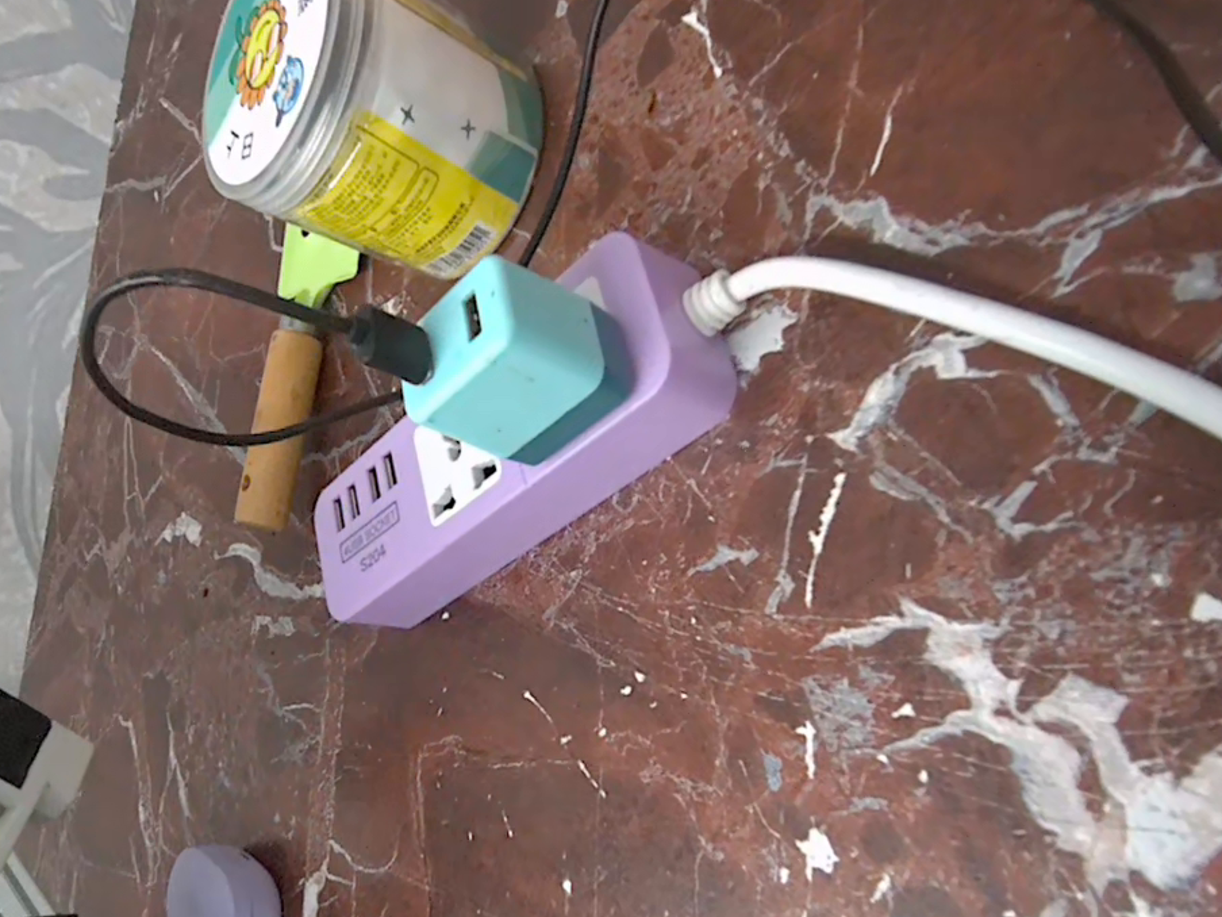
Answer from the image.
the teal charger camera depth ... 211 millimetres
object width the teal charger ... 52 millimetres
